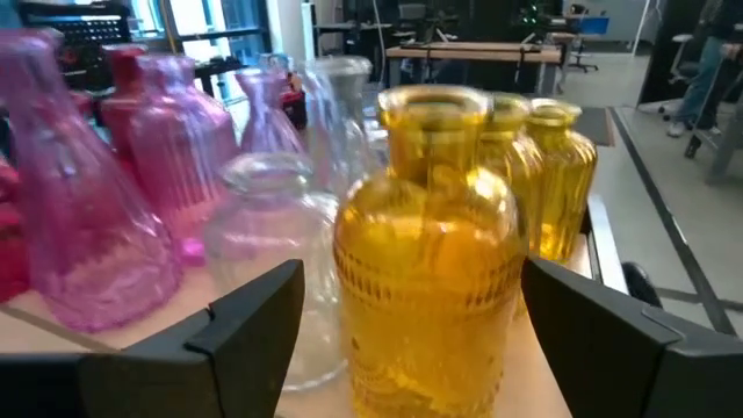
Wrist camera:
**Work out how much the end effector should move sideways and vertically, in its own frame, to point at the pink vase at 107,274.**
Left by 153 mm, then down by 45 mm.

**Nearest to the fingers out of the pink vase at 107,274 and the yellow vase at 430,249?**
The yellow vase.

